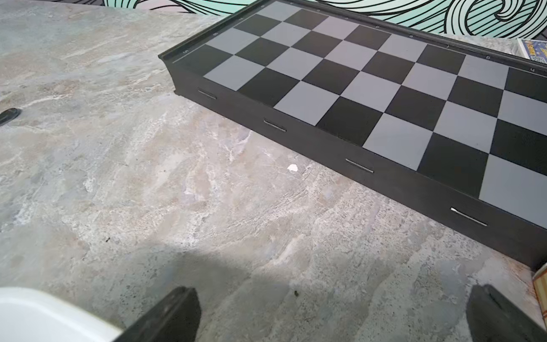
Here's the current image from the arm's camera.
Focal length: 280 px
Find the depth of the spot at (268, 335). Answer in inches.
6.6 in
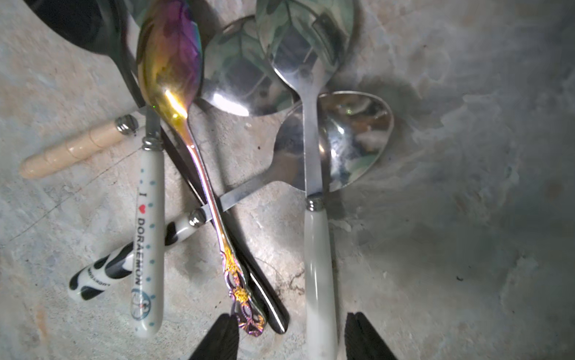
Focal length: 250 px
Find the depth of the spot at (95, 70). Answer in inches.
4.7 in
